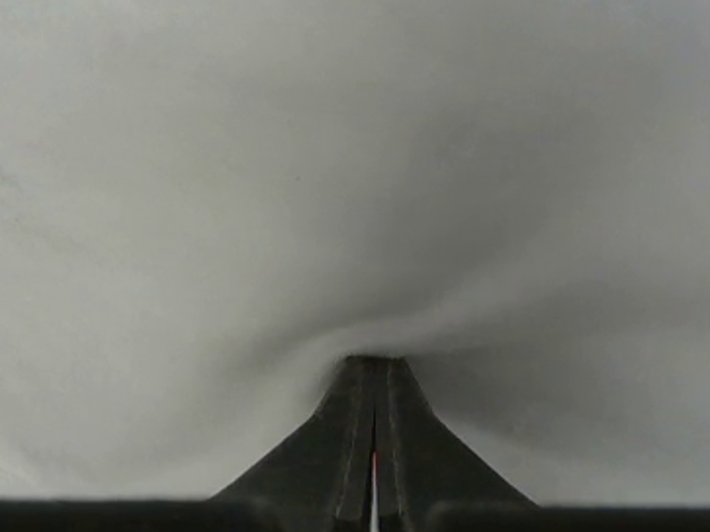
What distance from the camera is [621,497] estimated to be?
0.145m

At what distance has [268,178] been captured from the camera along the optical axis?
0.439 feet

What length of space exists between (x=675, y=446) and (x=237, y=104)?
3.83 inches

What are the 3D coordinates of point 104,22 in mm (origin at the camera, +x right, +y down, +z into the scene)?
(-41, -40, 129)

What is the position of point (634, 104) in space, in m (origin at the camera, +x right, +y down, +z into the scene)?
(0.040, -0.023, 0.107)

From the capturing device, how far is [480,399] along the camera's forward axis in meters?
0.144

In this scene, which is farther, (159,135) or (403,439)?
(159,135)

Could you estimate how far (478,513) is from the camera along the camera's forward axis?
34 millimetres

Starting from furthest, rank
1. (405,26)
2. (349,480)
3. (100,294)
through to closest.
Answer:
1. (100,294)
2. (405,26)
3. (349,480)

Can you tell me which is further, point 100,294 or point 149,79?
point 100,294

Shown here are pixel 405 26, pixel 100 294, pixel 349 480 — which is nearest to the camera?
pixel 349 480

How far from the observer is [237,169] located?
0.135 metres

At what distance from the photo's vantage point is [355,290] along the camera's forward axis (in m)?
0.140

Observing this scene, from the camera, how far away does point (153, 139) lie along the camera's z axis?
0.138m

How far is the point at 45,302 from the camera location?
0.170 metres

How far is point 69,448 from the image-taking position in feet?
0.639

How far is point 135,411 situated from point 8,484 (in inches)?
2.45

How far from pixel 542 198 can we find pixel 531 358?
3.2 cm

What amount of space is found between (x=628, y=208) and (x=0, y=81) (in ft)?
0.368

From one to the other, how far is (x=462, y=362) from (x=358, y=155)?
0.043 meters

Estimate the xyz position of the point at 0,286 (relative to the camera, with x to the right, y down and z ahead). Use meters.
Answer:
(-0.078, 0.005, 0.172)

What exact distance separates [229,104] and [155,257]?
39mm
